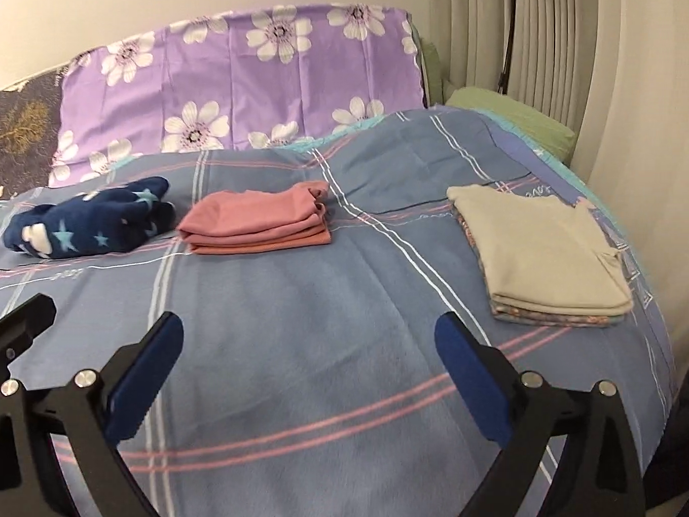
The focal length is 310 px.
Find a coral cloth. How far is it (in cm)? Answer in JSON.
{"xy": [229, 222], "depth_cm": 44.0}
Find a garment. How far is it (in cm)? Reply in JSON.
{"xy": [119, 217], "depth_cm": 42.2}
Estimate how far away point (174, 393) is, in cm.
24.5
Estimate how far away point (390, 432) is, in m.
0.209
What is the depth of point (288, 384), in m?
0.254
